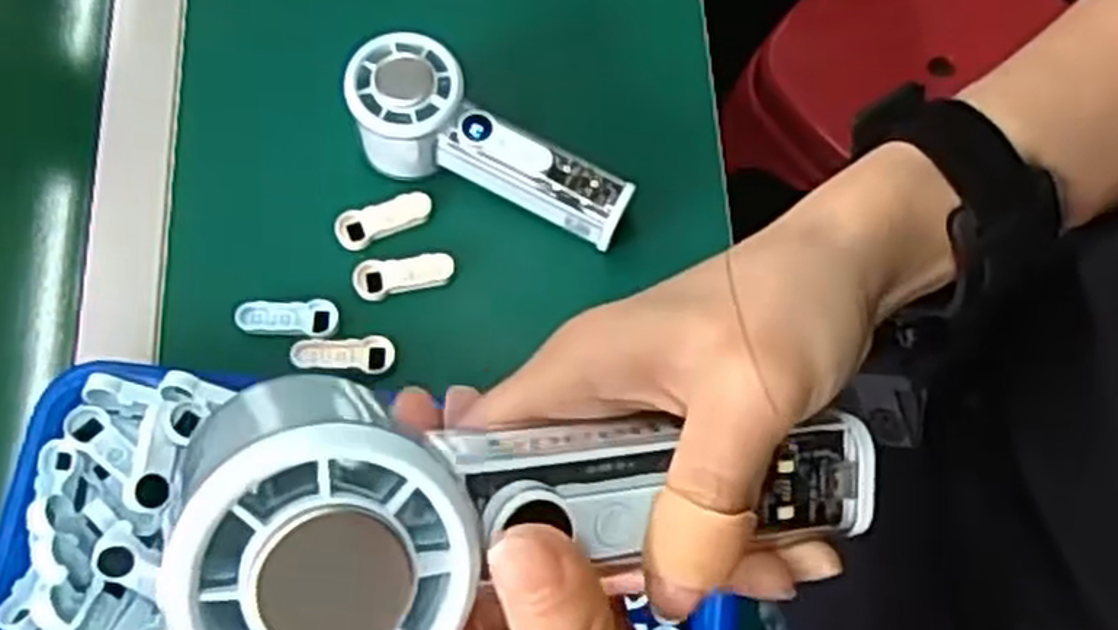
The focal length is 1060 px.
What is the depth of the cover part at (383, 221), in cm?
55.4
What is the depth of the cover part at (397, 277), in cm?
54.3
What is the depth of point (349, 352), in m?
0.525
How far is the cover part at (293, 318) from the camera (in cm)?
53.5
